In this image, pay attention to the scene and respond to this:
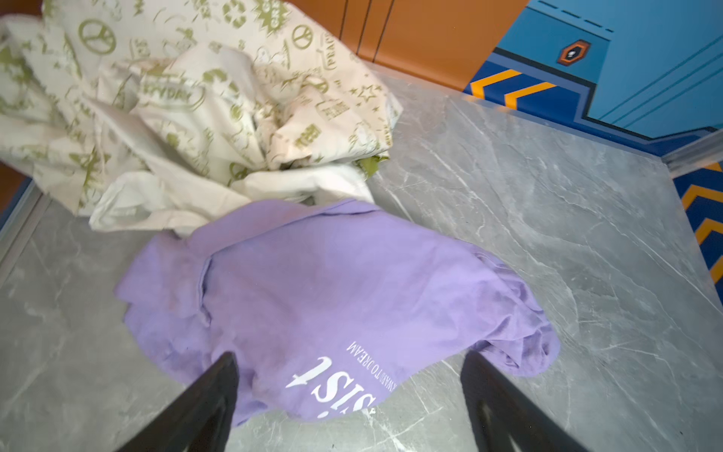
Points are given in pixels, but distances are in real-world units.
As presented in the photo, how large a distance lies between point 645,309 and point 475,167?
0.376m

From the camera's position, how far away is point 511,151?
49.5 cm

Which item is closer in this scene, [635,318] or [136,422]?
[136,422]

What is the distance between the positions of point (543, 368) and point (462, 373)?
0.351m

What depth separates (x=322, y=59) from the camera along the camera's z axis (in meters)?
0.379

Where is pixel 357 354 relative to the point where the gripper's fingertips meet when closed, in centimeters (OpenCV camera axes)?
(0.3, 5.6, 12.5)

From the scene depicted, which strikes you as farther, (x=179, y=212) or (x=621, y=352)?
(x=621, y=352)

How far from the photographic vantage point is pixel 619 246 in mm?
479

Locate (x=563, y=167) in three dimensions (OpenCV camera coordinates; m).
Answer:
(0.428, -0.104, 0.516)

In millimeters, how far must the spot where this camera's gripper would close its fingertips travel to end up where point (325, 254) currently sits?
117

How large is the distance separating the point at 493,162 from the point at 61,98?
614 millimetres

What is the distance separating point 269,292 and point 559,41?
0.602m

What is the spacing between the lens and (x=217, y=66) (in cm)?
20.2

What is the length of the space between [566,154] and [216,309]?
678 millimetres

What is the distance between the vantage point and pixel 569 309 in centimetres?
40.5

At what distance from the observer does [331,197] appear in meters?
0.240

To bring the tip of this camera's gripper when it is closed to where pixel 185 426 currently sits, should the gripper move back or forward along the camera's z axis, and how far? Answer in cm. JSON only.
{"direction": "back", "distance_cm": 3.3}

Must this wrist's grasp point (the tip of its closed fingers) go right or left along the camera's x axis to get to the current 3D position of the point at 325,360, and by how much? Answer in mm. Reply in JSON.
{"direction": "left", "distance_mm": 23}

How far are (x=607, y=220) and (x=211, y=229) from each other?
26.64 inches

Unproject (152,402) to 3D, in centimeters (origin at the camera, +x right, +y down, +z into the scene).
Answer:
(-20.2, 16.9, 25.2)

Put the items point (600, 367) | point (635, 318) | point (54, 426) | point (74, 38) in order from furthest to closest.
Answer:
point (635, 318) > point (600, 367) > point (74, 38) > point (54, 426)

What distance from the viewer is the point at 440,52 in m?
0.483

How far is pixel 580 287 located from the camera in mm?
425

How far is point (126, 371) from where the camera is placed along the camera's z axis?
10.04 inches

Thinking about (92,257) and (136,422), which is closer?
(136,422)

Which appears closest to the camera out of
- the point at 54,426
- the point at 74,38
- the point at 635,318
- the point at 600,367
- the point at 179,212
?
the point at 179,212

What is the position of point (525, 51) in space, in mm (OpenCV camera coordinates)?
(313, -292, 462)
